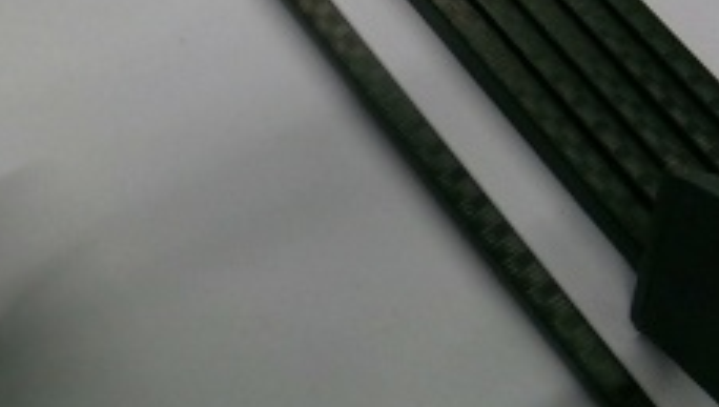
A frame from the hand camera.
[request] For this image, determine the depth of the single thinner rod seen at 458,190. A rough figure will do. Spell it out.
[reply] Four inches
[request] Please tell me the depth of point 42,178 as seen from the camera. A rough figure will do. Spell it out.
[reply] Four inches
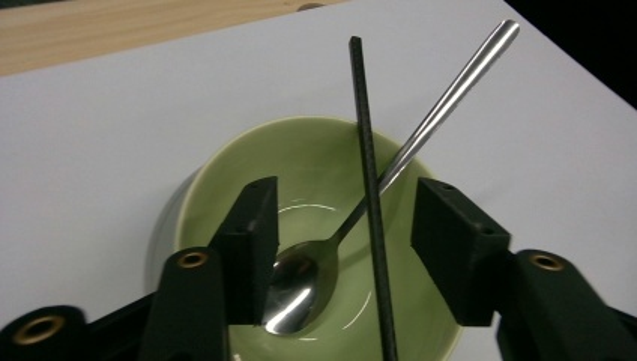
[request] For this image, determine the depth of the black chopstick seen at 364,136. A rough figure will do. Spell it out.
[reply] Six inches
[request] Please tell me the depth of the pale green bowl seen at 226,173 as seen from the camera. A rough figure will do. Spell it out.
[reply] Six inches
